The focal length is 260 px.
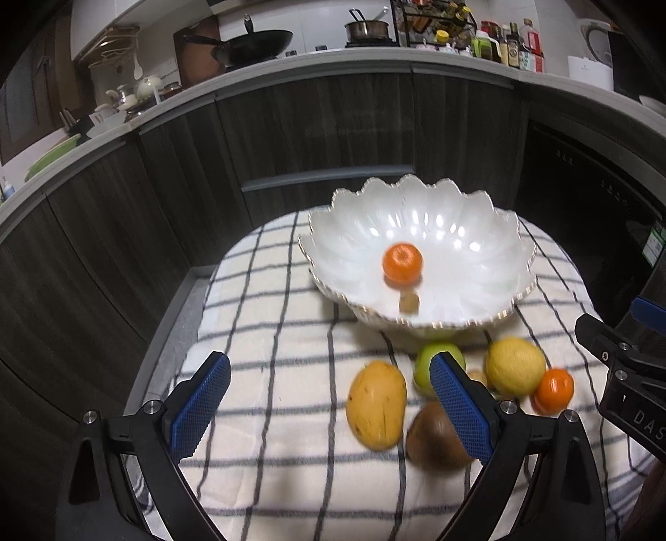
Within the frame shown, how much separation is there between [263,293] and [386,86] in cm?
67.2

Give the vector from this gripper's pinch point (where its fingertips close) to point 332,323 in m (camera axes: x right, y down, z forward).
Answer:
(0.003, 0.010, 0.152)

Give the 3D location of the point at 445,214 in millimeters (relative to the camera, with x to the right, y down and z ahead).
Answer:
(181, -108, 363)

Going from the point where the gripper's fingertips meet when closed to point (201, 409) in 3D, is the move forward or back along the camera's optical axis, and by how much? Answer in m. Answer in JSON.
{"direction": "back", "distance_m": 0.054}

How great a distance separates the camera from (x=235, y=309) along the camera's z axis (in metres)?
0.32

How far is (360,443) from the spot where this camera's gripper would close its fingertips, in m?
0.12

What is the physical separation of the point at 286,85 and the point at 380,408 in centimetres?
79.6

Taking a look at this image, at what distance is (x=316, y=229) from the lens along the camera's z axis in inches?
12.75

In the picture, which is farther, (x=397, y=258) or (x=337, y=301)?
(x=397, y=258)

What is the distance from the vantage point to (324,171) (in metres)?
0.78

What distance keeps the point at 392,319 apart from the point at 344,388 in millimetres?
80

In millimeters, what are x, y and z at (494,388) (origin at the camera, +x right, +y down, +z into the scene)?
(158, 102, 194)

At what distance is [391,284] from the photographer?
0.31 metres

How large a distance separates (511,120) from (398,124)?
0.41m

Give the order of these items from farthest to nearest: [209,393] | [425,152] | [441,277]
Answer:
[425,152], [441,277], [209,393]

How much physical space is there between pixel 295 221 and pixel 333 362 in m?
0.29

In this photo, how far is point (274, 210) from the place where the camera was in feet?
2.88

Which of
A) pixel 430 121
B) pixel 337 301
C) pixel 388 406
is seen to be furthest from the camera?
pixel 430 121

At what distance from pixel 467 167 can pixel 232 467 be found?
3.130 feet

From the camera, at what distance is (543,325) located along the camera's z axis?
0.749ft

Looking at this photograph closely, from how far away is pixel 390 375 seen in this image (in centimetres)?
19.6

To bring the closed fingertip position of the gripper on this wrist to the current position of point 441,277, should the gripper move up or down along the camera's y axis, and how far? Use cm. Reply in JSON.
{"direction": "up", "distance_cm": 4.1}

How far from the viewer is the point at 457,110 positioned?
1.908 ft

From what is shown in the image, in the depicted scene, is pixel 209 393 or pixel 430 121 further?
pixel 430 121

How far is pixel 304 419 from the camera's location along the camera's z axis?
0.21 meters

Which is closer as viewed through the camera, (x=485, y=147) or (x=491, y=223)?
(x=491, y=223)

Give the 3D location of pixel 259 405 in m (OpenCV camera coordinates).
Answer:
(-0.068, 0.117, 0.219)
